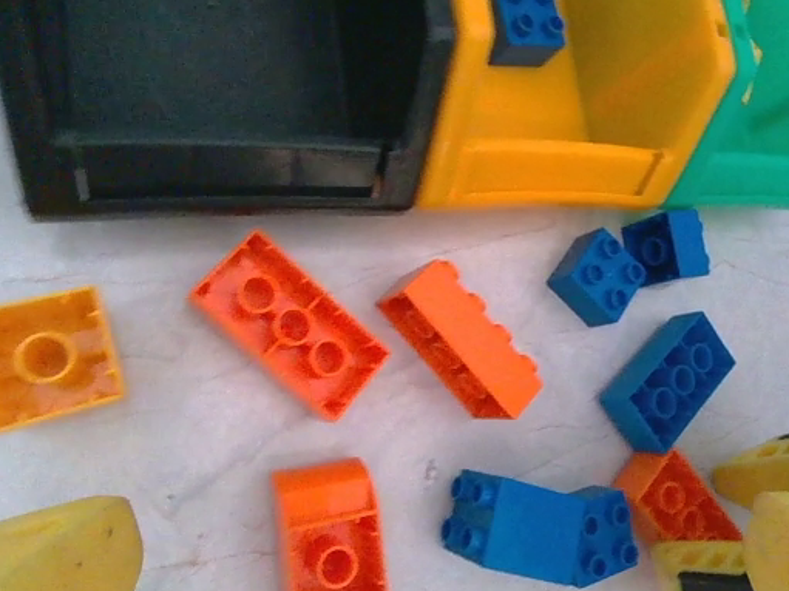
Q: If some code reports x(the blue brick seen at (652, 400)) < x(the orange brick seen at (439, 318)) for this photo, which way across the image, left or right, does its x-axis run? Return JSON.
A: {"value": "left"}
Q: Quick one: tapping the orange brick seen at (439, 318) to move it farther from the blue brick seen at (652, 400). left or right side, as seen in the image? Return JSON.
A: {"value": "right"}
